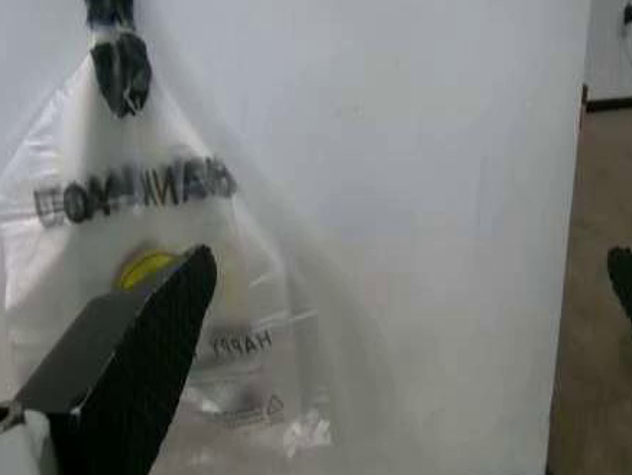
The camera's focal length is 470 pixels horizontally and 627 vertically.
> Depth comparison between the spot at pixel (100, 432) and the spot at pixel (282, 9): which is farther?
spot at pixel (282, 9)
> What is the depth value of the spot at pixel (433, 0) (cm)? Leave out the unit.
49.8
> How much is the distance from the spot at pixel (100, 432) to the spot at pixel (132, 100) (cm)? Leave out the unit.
44.9
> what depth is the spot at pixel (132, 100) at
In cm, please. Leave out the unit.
48.2
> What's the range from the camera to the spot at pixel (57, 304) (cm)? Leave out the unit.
52.6
